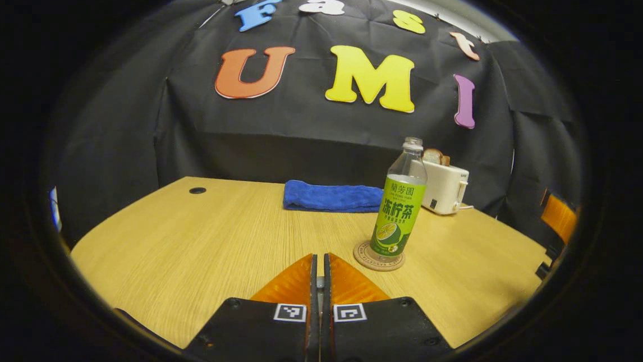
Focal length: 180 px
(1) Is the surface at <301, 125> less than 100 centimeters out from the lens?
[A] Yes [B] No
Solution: [A] Yes
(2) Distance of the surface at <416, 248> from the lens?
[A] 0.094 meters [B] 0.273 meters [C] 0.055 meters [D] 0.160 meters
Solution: [B] 0.273 meters
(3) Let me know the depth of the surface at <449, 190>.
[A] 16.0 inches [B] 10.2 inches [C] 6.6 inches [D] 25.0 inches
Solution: [A] 16.0 inches
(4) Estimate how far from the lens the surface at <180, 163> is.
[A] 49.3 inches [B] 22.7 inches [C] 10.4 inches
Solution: [B] 22.7 inches
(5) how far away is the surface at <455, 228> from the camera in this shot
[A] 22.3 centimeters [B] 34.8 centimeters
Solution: [B] 34.8 centimeters
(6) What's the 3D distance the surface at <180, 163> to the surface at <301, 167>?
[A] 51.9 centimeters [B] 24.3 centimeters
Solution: [A] 51.9 centimeters
